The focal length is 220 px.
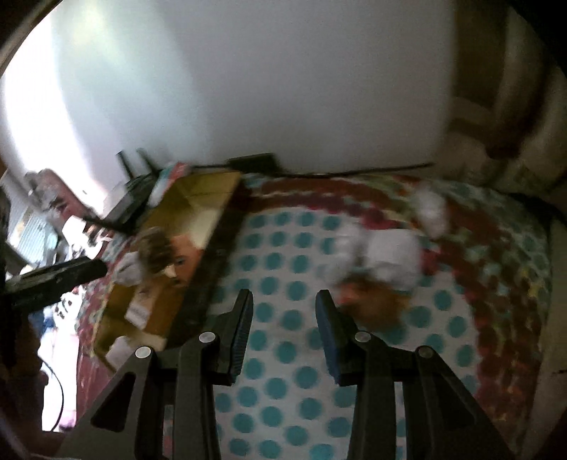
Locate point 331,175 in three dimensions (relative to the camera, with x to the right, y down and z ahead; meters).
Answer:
(0.075, -0.101, 0.322)

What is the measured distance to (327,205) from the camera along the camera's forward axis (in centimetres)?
29.5

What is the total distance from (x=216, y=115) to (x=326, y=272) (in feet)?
0.986

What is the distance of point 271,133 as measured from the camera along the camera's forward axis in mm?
319

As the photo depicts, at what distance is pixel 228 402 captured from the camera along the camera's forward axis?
0.183m

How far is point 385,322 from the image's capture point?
0.166 meters

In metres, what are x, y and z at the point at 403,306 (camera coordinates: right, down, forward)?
(0.109, 0.060, 0.169)

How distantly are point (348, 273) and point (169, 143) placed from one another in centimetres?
42.5

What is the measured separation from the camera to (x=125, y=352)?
19.8 cm

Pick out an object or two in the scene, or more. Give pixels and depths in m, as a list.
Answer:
- tray [198, 202]: 0.373 m

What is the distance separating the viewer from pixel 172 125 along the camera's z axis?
1.118 feet

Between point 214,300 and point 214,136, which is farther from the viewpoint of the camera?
point 214,136

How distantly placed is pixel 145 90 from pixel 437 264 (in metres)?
0.532

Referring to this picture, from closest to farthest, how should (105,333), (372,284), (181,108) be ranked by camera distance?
(372,284)
(105,333)
(181,108)

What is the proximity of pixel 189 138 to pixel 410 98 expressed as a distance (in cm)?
38.1

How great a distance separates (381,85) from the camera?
0.658ft

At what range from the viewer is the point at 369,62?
180mm

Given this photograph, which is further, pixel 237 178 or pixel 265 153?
pixel 265 153
